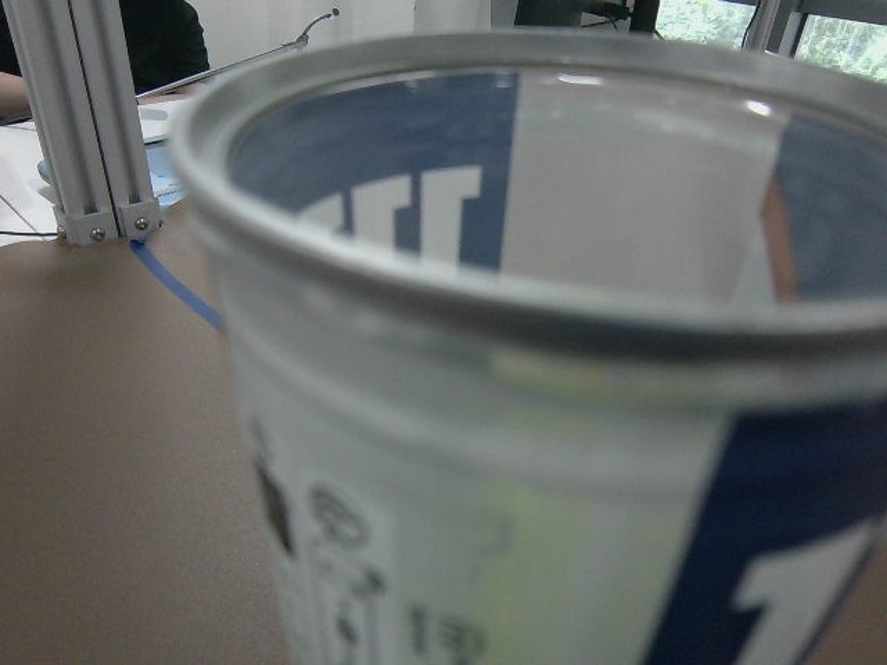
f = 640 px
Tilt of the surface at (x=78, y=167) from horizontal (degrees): 90
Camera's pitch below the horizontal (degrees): 34
